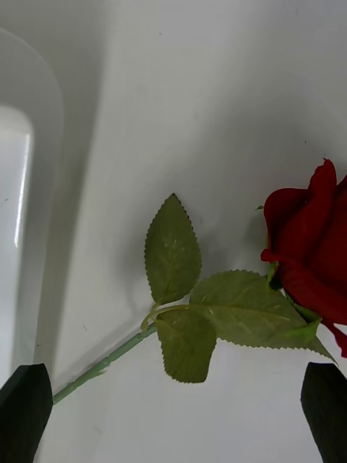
**Question:** Suppose the frame gets spun around a half turn. Would the leaf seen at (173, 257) then be to the right or left of the bloom?
**Answer:** right

**Question:** To centre the bloom by trimming the frame, which side should I trim, right or left?
**Answer:** left

